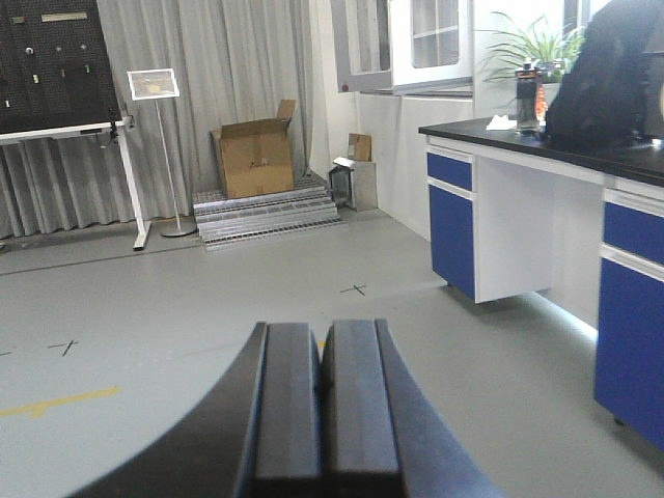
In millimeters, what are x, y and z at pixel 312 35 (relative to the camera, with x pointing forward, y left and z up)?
(4062, 62, 1507)

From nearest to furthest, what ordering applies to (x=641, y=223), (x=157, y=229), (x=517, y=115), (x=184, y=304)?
(x=641, y=223) < (x=517, y=115) < (x=184, y=304) < (x=157, y=229)

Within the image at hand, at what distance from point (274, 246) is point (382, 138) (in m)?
1.110

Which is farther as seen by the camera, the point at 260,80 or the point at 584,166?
the point at 260,80

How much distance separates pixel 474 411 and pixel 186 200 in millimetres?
3072

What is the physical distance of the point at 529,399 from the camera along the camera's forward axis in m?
1.608

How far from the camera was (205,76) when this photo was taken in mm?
4016

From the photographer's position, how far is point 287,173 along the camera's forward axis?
3761 millimetres

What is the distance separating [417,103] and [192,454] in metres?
3.039

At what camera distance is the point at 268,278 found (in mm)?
2750

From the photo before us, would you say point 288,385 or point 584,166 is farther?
point 584,166

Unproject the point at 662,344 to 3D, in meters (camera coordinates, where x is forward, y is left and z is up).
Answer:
(1.198, -0.794, -0.276)

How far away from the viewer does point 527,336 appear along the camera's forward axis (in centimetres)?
195.7

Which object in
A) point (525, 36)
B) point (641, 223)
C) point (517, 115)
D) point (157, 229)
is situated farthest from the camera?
point (157, 229)

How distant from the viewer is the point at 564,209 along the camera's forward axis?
198.8 cm

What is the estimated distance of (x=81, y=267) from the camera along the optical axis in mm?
3218

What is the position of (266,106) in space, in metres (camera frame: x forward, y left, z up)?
(4.180, 0.445, 0.979)

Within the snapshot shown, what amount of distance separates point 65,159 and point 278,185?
63.12 inches

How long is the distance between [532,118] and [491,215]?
405mm

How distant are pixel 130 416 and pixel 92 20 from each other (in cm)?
244.3

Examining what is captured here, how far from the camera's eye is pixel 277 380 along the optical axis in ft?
0.299

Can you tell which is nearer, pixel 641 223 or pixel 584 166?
pixel 641 223

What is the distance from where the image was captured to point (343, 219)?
3.710m
